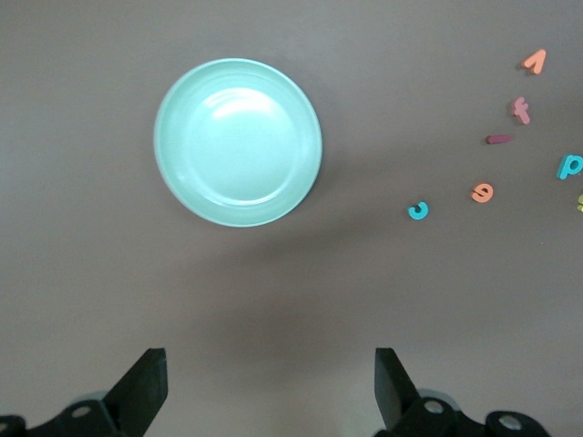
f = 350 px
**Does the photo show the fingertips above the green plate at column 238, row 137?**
No.

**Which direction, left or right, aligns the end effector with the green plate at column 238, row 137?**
Left.

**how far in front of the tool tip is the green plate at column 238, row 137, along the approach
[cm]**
About 28.1 centimetres.

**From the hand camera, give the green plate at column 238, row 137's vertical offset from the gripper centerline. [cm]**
Up: 14.3 centimetres.

